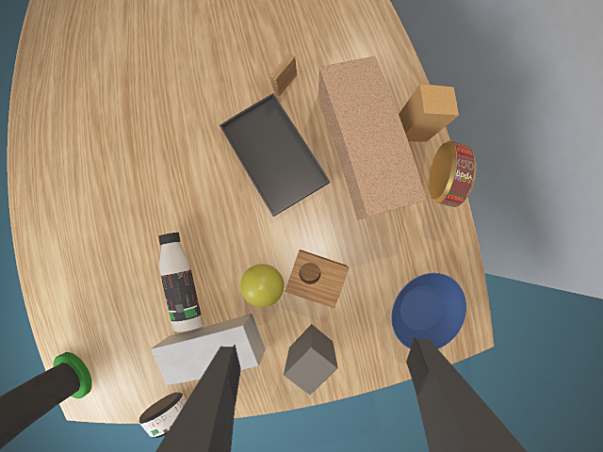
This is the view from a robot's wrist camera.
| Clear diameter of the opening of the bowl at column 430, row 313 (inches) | 4.2 inches |
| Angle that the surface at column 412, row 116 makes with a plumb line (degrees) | 0° |
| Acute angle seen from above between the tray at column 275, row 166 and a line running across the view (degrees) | 59° |
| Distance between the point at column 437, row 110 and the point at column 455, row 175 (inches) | 3.2 inches |
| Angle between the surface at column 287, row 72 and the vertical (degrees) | 1° |
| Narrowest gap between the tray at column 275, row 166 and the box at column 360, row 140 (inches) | 0.9 inches |
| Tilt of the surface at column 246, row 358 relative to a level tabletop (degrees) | 0° |
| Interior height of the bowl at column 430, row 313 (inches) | 1.3 inches |
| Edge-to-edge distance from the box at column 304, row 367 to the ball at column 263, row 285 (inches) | 2.3 inches |
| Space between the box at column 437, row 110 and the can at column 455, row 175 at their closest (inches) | 0.6 inches |
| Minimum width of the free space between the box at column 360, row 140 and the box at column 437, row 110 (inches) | 0.7 inches |
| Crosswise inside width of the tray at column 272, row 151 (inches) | 3.3 inches |
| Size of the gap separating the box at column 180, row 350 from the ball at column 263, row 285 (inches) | 0.8 inches |
